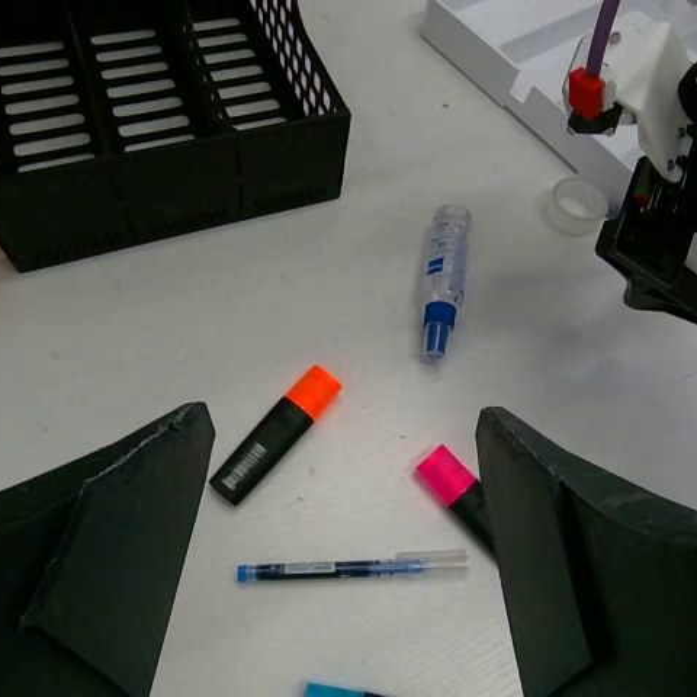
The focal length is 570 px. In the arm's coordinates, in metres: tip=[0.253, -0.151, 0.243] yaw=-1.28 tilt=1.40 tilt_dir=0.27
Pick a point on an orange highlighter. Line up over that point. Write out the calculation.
Orange highlighter: pixel (276, 431)
Where the gripper would land: (300, 561)
Gap right in the picture ≈ -0.021 m
Gap up in the picture ≈ 0.077 m
Picture right, in the arm's axes = (cos(yaw), sin(yaw)) = (cos(-1.28), sin(-1.28)) = (0.287, -0.958)
Picture up, in the arm's axes = (-sin(yaw), cos(yaw)) = (0.958, 0.287)
Move = gap right * picture right + gap up * picture up = -0.021 * (0.287, -0.958) + 0.077 * (0.958, 0.287) = (0.068, 0.042) m
New position = tip + move = (0.253, -0.151) + (0.068, 0.042) = (0.321, -0.109) m
Length of the move = sqrt(0.068^2 + 0.042^2) = 0.080 m
Lined up before moving (within 0.02 m)? 0.080 >= 0.02, so no
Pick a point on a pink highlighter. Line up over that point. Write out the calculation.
Pink highlighter: pixel (446, 477)
Where the gripper would land: (300, 561)
Gap right in the picture ≈ 0.090 m
Gap up in the picture ≈ 0.052 m
Picture right, in the arm's axes = (cos(yaw), sin(yaw)) = (cos(-1.28), sin(-1.28)) = (0.287, -0.958)
Picture up, in the arm's axes = (-sin(yaw), cos(yaw)) = (0.958, 0.287)
Move = gap right * picture right + gap up * picture up = 0.090 * (0.287, -0.958) + 0.052 * (0.958, 0.287) = (0.076, -0.071) m
New position = tip + move = (0.253, -0.151) + (0.076, -0.071) = (0.329, -0.222) m
Length of the move = sqrt(0.076^2 + (-0.071)^2) = 0.104 m
Lined up before moving (within 0.02 m)? 0.104 >= 0.02, so no
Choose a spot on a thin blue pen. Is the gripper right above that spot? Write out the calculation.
Thin blue pen: pixel (350, 567)
Where the gripper would land: (300, 561)
Gap right in the picture ≈ 0.030 m
Gap up in the picture ≈ -0.003 m
Picture right, in the arm's axes = (cos(yaw), sin(yaw)) = (cos(-1.28), sin(-1.28)) = (0.287, -0.958)
Picture up, in the arm's axes = (-sin(yaw), cos(yaw)) = (0.958, 0.287)
Move = gap right * picture right + gap up * picture up = 0.030 * (0.287, -0.958) + (-0.003) * (0.958, 0.287) = (0.006, -0.030) m
New position = tip + move = (0.253, -0.151) + (0.006, -0.030) = (0.259, -0.181) m
Length of the move = sqrt(0.006^2 + (-0.030)^2) = 0.031 m
Lined up (within 0.02 m)? 0.031 >= 0.02, so no
